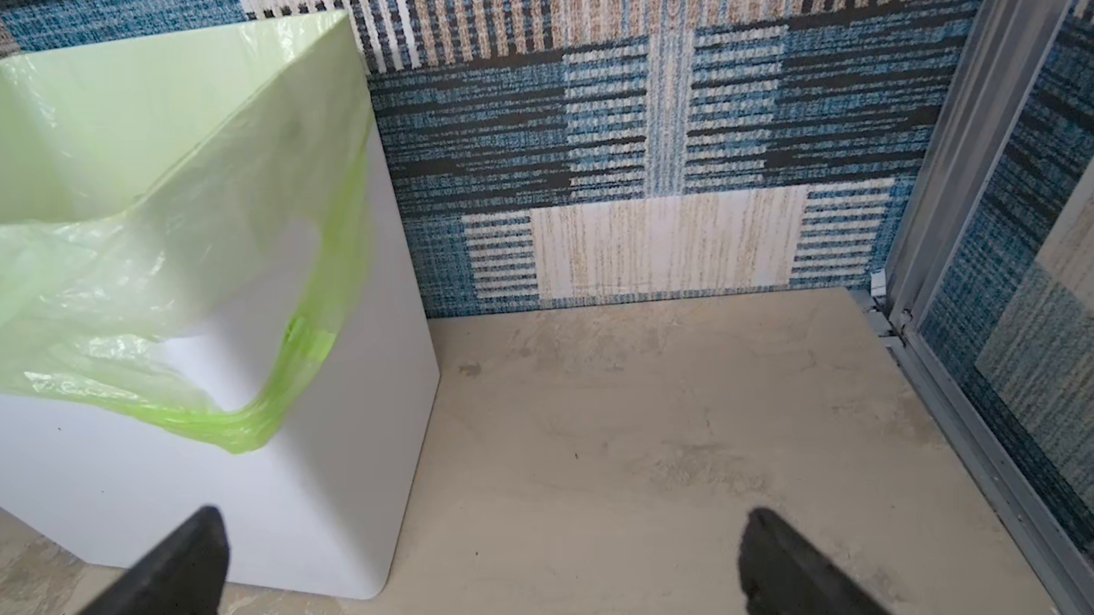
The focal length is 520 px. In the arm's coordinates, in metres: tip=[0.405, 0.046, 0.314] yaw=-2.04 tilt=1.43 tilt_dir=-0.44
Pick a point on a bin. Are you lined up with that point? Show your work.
Bin: at (314, 476)
Going straight down, the gripper lands: below the picture
Error right in the picture ≈ -0.113 m
Error up in the picture ≈ 0.115 m
Picture right, in the arm's axes = (cos(yaw), sin(yaw)) = (cos(-2.04), sin(-2.04)) = (-0.452, -0.892)
Picture up, in the arm's axes = (-sin(yaw), cos(yaw)) = (0.892, -0.452)
Move = error right · picture right + error up · picture up = -0.113 · (-0.452, -0.892) + 0.115 · (0.892, -0.452) = (0.154, 0.049) m
New position = tip + move = (0.405, 0.046) + (0.154, 0.049) = (0.559, 0.095) m
Length of the move = √(0.154² + 0.049²) = 0.162 m
Lined up (within 0.02 m)? 0.162 ≥ 0.02, so no
